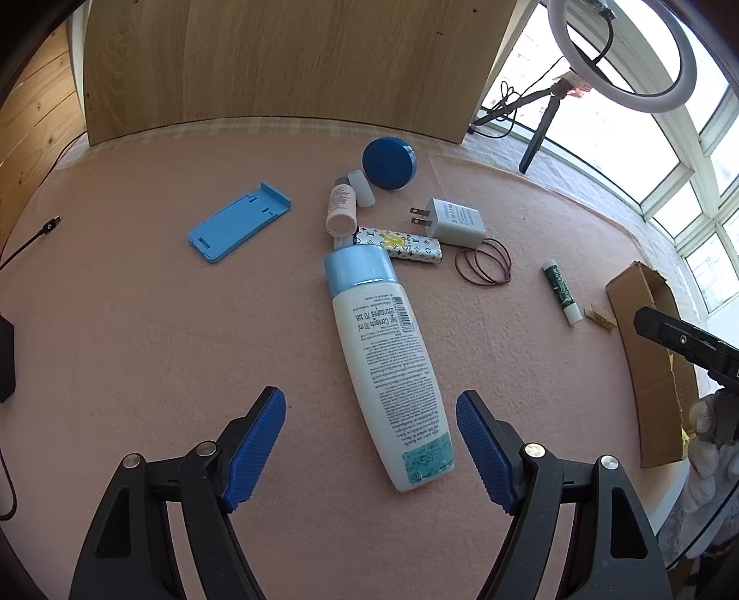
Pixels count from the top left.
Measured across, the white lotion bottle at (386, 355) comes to 44 millimetres.
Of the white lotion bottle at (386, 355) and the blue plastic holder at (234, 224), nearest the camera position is the white lotion bottle.
